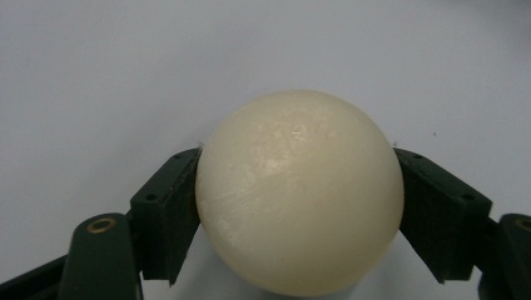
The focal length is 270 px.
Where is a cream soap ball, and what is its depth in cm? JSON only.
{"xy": [299, 185], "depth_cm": 7.1}
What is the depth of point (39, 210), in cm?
12.3
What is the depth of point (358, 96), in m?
0.143
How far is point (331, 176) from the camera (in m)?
0.072
